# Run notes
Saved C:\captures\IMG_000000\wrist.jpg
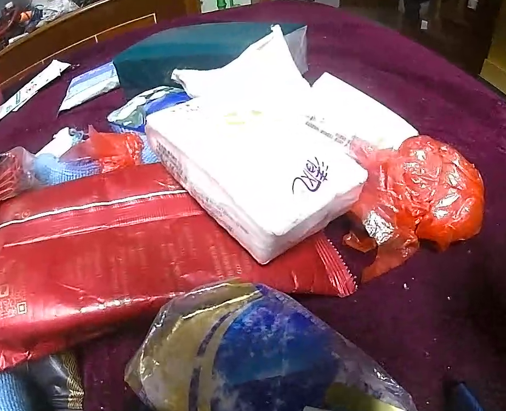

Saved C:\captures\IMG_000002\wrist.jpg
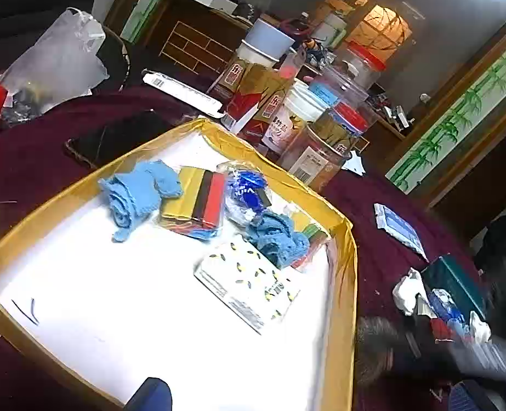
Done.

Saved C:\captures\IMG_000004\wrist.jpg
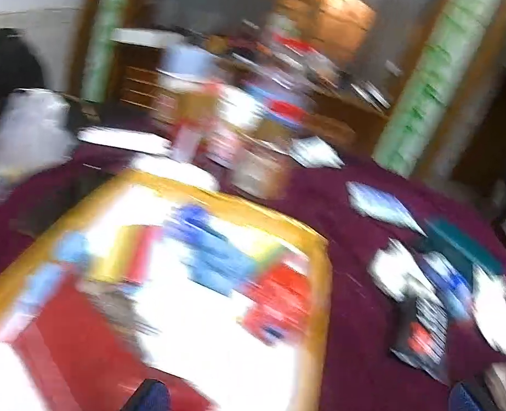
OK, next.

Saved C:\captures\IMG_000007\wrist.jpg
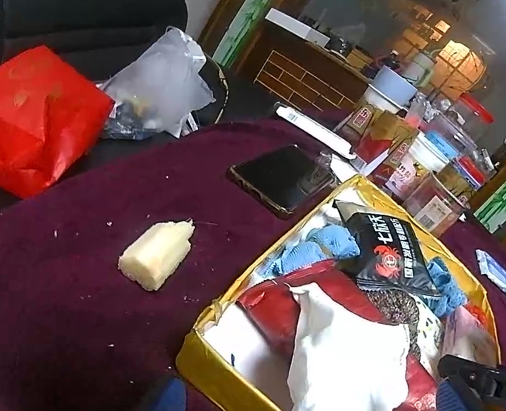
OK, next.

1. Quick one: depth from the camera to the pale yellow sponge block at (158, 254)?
184 mm
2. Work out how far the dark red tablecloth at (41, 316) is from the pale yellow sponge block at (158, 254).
74 mm
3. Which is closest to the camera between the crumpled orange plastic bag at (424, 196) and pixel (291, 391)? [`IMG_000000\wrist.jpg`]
Pixel (291, 391)
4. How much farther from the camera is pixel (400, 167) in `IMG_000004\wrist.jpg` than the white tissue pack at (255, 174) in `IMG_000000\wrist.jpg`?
1394 mm
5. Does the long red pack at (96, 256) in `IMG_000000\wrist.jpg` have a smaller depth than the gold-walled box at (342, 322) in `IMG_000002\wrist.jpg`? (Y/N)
Y
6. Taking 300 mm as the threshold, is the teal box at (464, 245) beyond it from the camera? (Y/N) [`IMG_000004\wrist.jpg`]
Y
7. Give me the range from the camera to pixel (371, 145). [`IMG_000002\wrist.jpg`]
1362 mm
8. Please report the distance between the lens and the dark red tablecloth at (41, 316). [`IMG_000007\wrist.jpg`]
138 mm
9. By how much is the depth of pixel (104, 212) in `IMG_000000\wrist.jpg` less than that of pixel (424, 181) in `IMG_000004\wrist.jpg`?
1264 mm
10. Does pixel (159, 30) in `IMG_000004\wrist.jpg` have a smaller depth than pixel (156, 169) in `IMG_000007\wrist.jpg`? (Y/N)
N
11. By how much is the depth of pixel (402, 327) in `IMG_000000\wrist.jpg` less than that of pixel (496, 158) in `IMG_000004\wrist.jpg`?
3817 mm
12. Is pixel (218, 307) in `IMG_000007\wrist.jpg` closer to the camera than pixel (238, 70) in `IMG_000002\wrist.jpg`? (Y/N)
Y
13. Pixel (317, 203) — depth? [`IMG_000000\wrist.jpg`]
111 mm
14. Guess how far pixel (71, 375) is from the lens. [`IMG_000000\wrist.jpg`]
112 mm
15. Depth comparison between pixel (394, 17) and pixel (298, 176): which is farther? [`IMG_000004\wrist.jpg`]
Pixel (394, 17)
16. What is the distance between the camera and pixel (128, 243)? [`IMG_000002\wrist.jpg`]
244 mm
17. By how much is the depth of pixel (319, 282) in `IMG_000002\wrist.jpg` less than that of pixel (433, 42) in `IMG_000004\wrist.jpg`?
767 mm
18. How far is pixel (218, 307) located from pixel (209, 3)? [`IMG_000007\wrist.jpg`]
1730 mm
